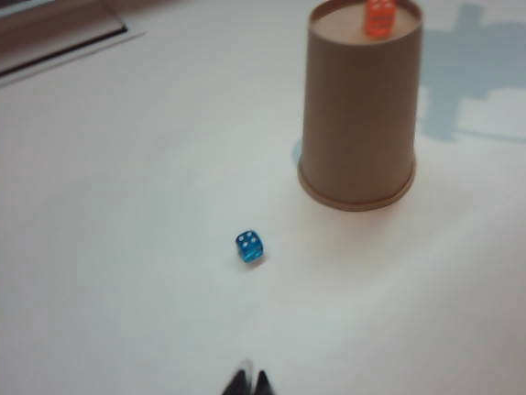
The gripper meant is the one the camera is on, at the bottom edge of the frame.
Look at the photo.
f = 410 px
- whats the distance gripper tips -> the blue die located at (250, 249)
- Measured at the fingertips, my distance to the blue die located at (250, 249) is 12.5 centimeters.
